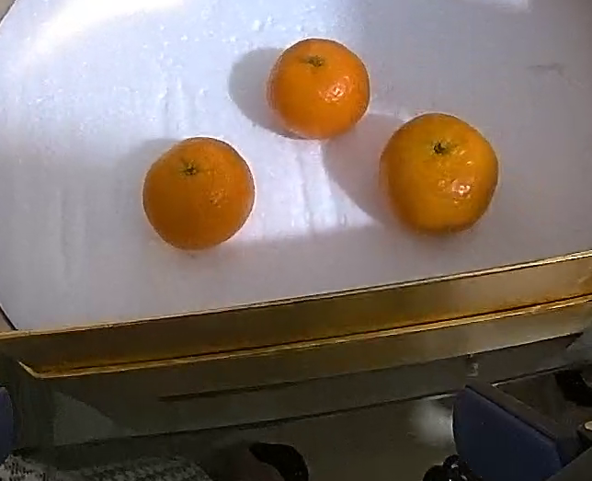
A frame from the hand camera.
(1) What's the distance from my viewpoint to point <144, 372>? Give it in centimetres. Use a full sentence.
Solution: Point <144, 372> sits 23.8 cm from the camera.
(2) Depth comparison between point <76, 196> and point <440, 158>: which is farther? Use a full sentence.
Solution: Looking at point <76, 196> and point <440, 158>, the one further back is point <76, 196>.
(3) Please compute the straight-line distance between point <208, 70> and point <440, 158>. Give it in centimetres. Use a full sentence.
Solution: Taking depth into account, point <208, 70> and point <440, 158> are 12.9 cm apart.
